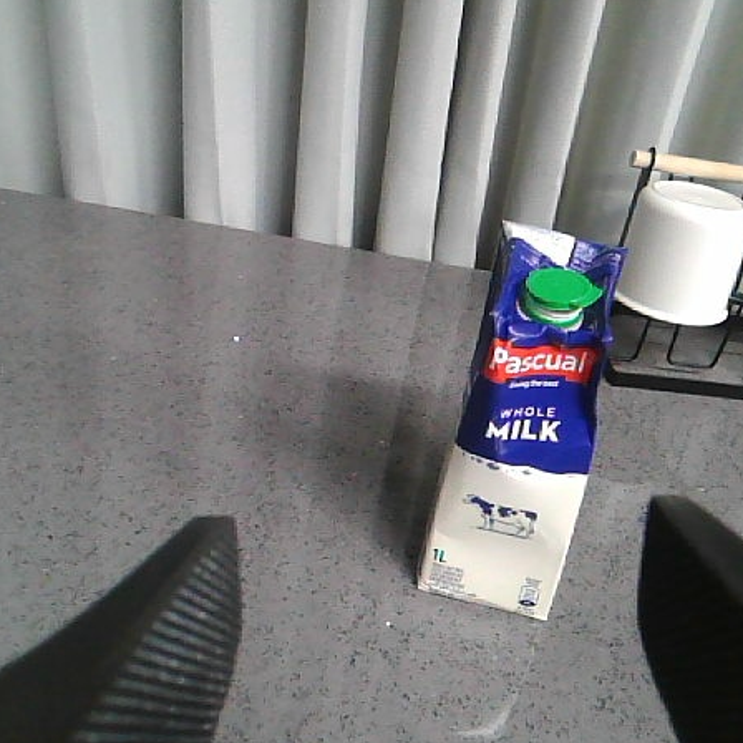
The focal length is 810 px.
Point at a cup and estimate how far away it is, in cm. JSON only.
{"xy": [692, 231], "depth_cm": 59.3}
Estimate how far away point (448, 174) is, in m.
0.772
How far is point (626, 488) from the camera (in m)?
0.568
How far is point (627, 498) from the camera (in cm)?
55.8
